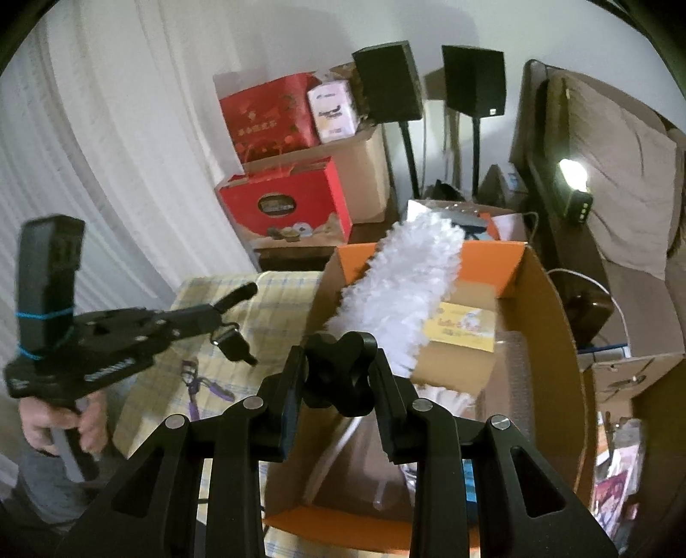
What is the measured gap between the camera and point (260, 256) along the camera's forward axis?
0.80 m

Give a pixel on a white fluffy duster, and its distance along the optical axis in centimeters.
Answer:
(403, 301), 23.1 centimeters

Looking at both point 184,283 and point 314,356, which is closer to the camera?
point 314,356

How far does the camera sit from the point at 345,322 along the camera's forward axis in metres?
0.23

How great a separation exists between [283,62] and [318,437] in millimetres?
1067

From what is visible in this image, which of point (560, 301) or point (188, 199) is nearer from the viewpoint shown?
point (560, 301)

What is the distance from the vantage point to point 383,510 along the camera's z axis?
186 millimetres

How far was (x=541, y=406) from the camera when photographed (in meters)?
0.19

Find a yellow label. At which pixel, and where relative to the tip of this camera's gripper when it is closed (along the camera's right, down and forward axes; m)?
[465, 329], offset (0.124, 0.006, 0.102)

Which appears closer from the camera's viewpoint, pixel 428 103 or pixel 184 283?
pixel 184 283

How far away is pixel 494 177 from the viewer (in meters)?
0.83

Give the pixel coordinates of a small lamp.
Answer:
(573, 172)

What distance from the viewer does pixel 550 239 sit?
445 millimetres

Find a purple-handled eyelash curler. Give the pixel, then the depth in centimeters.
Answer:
(193,386), 33.2 centimeters

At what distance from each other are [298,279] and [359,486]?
316 millimetres

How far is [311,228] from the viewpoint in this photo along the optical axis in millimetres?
707

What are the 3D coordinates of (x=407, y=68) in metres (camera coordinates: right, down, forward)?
(0.169, -0.517, 0.458)

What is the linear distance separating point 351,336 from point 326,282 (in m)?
0.19

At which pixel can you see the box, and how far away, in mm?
[553,344], 192 mm

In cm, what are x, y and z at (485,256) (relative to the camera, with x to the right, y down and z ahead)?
(17.5, -3.3, 27.3)

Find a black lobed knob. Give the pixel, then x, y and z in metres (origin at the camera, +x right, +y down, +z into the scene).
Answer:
(341,374), at (0.002, 0.036, 0.103)

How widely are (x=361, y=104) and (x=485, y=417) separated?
2.598 feet

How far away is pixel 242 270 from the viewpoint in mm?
711
